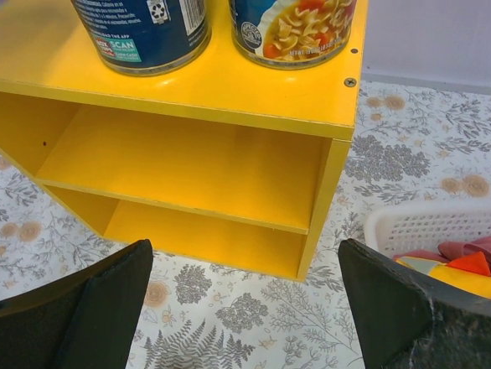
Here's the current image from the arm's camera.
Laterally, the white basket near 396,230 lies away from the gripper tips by 20.8 cm right.
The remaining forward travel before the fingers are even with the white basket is 18.5 cm.
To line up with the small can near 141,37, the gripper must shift left.
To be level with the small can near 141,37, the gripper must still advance 12.5 cm.
